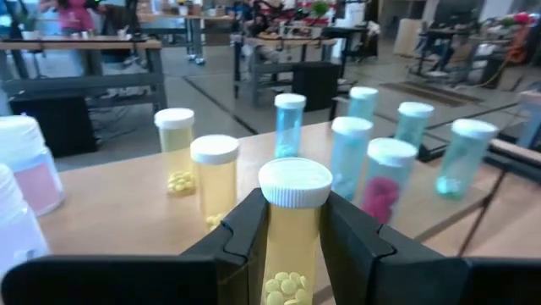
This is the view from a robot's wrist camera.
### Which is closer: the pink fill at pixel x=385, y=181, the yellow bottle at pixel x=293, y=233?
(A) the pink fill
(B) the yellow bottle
(B) the yellow bottle

